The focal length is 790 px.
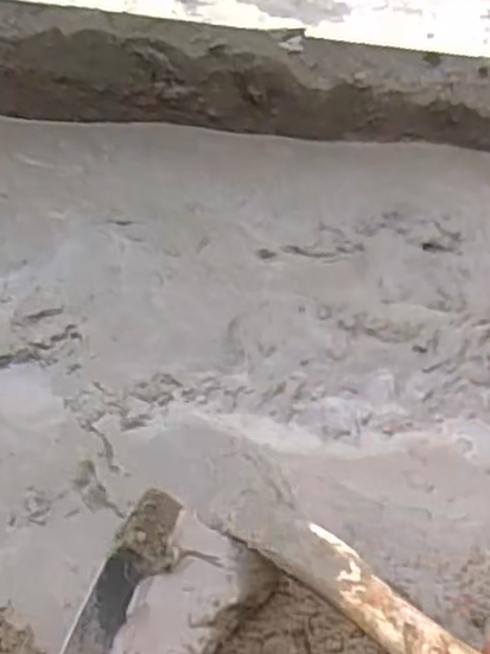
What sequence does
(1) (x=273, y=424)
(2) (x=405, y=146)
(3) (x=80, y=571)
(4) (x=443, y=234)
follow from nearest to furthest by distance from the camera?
(3) (x=80, y=571) → (1) (x=273, y=424) → (4) (x=443, y=234) → (2) (x=405, y=146)

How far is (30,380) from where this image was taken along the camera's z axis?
88.6 centimetres

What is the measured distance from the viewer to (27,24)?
1066 mm

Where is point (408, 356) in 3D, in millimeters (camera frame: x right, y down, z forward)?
(186, 35, 926)

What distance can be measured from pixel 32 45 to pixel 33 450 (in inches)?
23.20

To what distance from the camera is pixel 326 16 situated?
42.02 inches

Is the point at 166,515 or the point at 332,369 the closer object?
the point at 166,515

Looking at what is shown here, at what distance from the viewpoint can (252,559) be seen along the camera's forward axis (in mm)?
693

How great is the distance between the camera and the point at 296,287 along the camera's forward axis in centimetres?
97.4

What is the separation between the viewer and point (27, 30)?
3.522 feet

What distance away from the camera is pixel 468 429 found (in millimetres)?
877

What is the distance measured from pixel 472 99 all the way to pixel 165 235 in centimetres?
43.7

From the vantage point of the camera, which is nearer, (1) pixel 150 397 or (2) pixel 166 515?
(2) pixel 166 515

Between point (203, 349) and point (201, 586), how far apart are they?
321 mm

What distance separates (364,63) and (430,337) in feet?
1.226

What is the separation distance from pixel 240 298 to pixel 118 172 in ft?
0.922

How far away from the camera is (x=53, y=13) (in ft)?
3.445

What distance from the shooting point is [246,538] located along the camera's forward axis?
0.688m

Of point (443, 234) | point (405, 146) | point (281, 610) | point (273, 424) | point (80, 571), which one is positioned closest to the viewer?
point (281, 610)

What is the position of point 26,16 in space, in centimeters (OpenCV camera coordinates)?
(-29.5, -41.7, 105.4)

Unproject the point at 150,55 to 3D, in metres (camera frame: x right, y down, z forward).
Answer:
(-0.130, -0.366, 1.072)

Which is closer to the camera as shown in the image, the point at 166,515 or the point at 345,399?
the point at 166,515

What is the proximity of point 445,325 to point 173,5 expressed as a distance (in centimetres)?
54.6
